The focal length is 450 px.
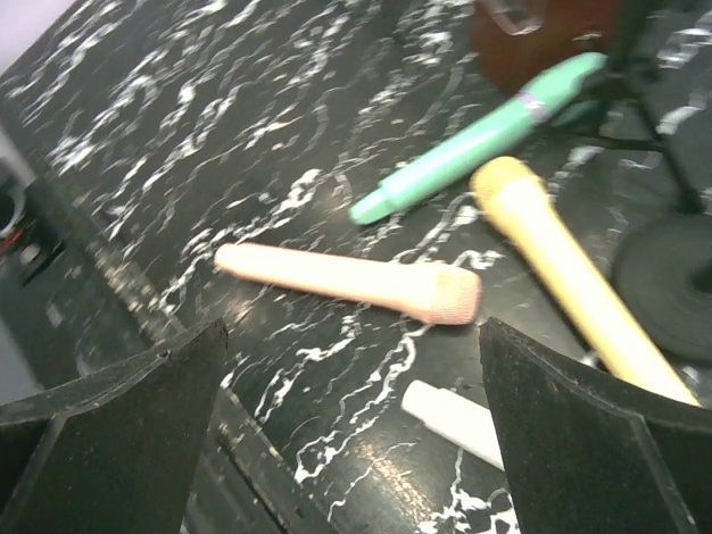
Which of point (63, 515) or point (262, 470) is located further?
point (262, 470)

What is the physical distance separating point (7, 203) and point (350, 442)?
0.488 metres

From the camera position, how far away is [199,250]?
450 mm

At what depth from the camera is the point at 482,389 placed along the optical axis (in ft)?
1.096

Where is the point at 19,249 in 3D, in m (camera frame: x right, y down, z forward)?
(-0.399, -0.021, 0.523)

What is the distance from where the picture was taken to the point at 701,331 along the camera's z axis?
0.291 m

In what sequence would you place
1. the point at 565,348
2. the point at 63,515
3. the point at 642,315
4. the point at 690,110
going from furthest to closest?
the point at 690,110, the point at 565,348, the point at 642,315, the point at 63,515

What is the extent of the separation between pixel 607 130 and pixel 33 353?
1.969 ft

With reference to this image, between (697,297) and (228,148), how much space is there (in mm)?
439

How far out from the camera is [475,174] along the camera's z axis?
1.280ft

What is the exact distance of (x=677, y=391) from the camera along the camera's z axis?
0.906ft

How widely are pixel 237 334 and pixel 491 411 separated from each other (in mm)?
313

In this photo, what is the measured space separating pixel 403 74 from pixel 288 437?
0.359 meters

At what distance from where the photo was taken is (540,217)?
0.322 metres

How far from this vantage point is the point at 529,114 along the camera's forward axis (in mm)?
355

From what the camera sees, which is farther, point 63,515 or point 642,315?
point 642,315

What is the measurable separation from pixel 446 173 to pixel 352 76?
17.3 cm

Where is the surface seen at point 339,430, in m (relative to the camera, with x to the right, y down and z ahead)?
(-0.013, 0.130, 0.354)

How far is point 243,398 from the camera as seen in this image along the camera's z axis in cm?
38.6

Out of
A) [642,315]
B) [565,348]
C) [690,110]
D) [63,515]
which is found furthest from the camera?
[690,110]

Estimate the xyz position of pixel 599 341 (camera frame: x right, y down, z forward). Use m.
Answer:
(0.165, 0.050, 0.299)

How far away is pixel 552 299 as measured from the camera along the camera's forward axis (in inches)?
13.39

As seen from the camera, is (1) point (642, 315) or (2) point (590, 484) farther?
(1) point (642, 315)
